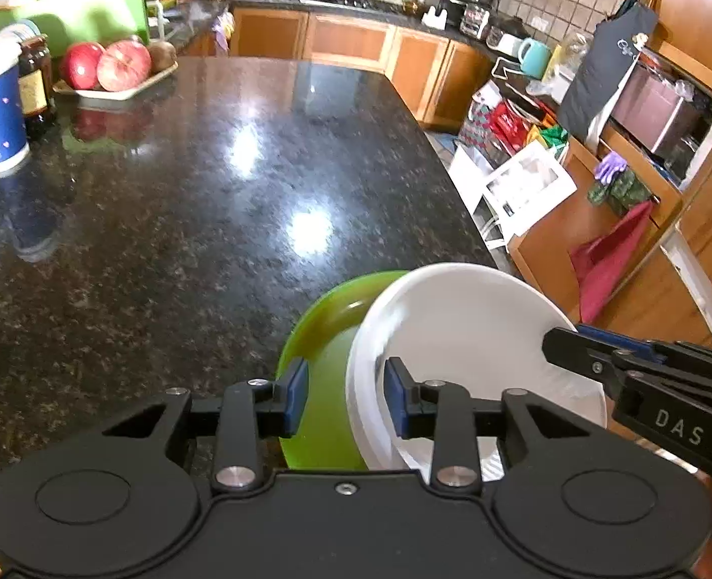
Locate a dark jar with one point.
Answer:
(38, 82)

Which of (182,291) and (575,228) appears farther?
(575,228)

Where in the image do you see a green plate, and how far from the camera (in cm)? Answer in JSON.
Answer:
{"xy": [324, 323], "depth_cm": 22.3}

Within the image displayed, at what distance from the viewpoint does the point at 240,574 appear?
0.039 m

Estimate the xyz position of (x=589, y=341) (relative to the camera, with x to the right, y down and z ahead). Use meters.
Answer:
(0.108, 0.025, 0.147)

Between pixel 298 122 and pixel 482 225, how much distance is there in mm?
1891

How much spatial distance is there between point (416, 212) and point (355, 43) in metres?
2.422

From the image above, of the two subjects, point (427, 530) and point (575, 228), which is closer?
point (427, 530)

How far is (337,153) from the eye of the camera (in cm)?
40.2

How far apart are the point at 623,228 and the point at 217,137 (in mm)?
1364

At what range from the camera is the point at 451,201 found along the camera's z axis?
0.390 m

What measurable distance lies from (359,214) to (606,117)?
1.429 m

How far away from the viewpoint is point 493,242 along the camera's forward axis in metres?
1.972

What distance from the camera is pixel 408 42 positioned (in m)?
2.195

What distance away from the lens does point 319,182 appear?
14.12 inches

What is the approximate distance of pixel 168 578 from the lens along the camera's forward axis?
0.117ft

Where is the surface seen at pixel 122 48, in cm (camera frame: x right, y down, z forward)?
(-31.6, -32.7, 35.6)

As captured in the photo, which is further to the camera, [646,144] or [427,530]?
[646,144]

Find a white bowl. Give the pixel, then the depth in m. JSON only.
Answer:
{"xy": [470, 323], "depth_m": 0.193}

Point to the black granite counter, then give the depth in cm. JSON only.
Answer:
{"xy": [169, 233], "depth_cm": 27.7}

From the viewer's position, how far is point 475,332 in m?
0.193
